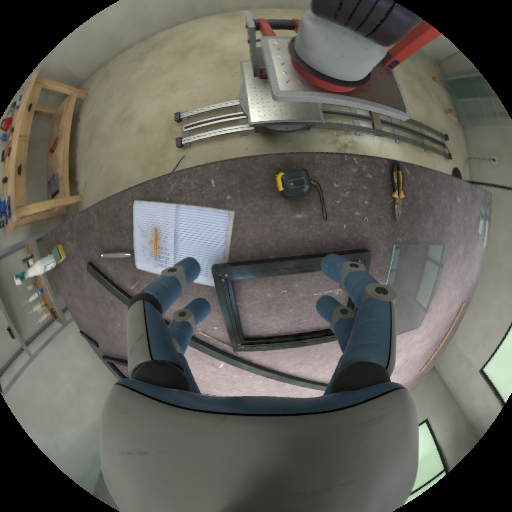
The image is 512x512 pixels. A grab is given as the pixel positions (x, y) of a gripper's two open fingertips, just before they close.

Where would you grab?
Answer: [[386, 186], [405, 189]]

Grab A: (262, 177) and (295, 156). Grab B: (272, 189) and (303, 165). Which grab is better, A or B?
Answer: B

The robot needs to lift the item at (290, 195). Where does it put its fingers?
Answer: [[273, 189], [312, 180]]

